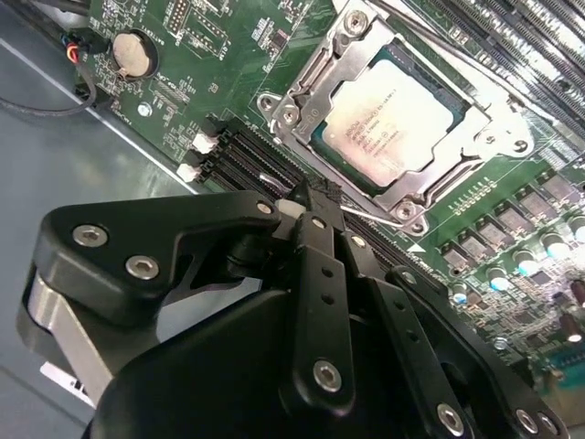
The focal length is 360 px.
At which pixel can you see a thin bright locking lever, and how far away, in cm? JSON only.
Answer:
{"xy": [370, 215], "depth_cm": 18.1}

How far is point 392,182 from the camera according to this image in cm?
16.3

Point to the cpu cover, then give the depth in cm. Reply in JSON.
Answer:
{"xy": [310, 72], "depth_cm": 15.1}

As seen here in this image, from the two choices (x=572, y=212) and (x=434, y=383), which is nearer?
(x=434, y=383)

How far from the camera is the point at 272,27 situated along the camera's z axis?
5.98 inches

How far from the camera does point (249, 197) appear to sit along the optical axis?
0.11 m

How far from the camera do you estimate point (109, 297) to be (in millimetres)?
65

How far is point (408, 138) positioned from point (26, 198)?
0.16m

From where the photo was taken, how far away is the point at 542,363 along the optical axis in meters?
0.20

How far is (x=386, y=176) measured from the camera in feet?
0.53

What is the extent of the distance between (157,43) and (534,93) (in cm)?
16.3

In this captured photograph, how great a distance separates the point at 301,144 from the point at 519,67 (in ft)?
0.30

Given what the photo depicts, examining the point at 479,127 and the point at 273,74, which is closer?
the point at 479,127

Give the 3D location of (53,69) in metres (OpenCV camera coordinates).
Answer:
(-0.130, -0.082, 0.197)

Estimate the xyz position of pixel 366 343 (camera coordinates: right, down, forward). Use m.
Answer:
(0.018, 0.029, 0.085)

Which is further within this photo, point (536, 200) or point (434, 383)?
point (536, 200)

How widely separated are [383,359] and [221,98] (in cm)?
14.1

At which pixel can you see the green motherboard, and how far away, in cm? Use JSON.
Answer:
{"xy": [220, 55], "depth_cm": 16.5}

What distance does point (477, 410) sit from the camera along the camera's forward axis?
8.5 cm

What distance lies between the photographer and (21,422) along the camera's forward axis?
10.4 centimetres
